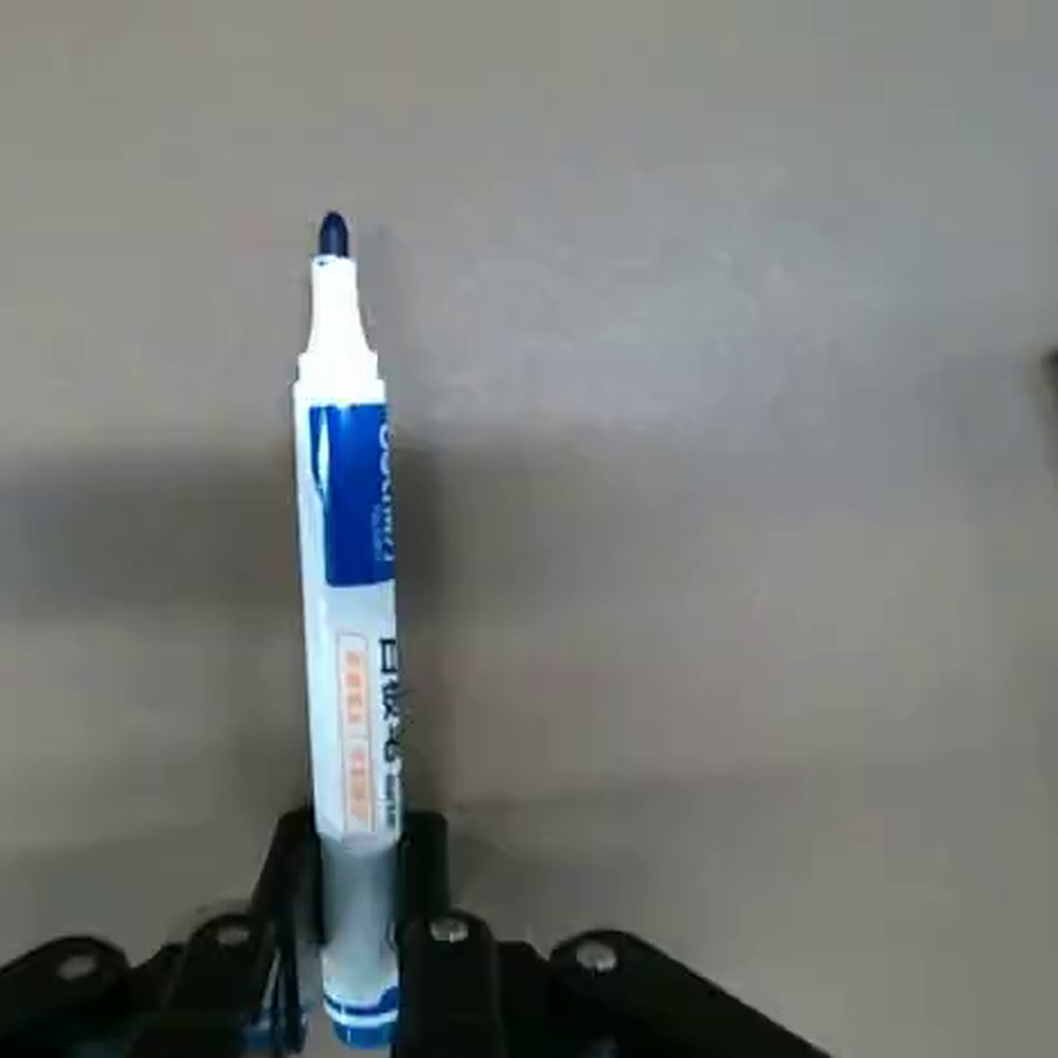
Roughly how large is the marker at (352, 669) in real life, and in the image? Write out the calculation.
Physical span ≈ 13.4 cm
Edges: (332, 213), (370, 1044)
Span in pixels = √((370 - 332)² + (1044 - 213)²) = 832 px
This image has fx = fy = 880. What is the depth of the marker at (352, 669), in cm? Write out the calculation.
Distance = focal length × physical span / span in pixels = 880 × 13.4 / 832 = 14.2 cm
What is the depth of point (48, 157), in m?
0.145
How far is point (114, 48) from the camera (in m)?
0.142
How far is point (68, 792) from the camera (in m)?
0.156
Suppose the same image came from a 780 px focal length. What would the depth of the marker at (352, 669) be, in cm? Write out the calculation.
Distance = focal length × physical span / span in pixels = 780 × 13.4 / 832 = 12.6 cm
